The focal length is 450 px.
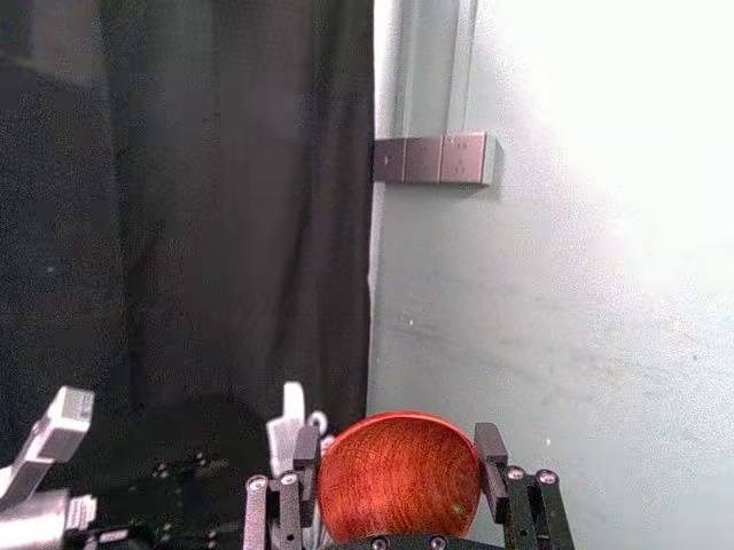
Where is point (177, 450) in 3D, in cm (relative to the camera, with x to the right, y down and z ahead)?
(-31.2, 28.9, 73.9)

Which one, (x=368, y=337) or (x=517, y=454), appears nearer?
(x=517, y=454)

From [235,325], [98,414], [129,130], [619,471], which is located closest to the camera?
[619,471]

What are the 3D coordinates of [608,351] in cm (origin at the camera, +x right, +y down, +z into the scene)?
(37.4, 11.7, 69.4)

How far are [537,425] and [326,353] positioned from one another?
460 mm

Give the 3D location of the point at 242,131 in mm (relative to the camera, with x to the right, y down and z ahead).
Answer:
(-230, -269, 836)

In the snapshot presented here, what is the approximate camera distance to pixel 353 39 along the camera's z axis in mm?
898

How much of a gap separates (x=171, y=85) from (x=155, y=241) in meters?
0.270

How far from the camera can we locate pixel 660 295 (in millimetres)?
641

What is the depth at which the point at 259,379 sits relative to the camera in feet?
3.158

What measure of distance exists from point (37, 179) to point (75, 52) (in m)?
0.200

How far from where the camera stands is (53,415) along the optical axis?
1.100 feet

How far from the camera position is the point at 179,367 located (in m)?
0.871

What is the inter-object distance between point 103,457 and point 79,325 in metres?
0.218

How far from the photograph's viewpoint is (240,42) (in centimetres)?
80.3

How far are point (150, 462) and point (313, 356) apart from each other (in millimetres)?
392

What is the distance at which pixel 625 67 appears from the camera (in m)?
0.644

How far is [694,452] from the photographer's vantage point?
627mm

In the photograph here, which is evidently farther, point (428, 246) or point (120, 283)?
point (428, 246)

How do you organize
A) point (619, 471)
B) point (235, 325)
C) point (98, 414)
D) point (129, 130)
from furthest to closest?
1. point (235, 325)
2. point (98, 414)
3. point (129, 130)
4. point (619, 471)

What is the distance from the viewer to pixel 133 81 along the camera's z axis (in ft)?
2.399

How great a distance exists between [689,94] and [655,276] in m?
0.248

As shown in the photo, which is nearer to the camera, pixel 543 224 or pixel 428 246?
pixel 543 224
